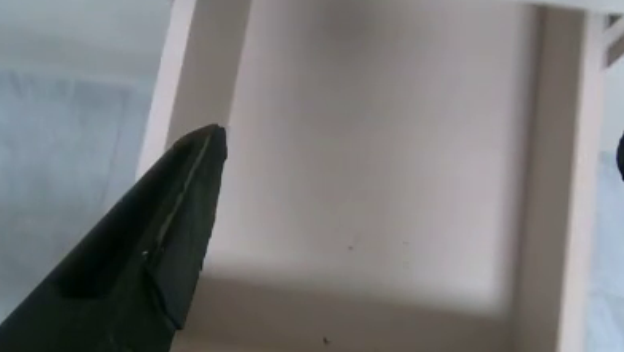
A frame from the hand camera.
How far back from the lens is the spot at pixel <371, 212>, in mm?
536 mm.
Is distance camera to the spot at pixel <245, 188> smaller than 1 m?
Yep.
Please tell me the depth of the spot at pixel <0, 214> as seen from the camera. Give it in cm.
100.7 cm.
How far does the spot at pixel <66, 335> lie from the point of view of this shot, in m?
0.076 m.
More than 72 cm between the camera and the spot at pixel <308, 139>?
Nope.
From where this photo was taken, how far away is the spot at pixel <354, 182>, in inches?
21.4 in.
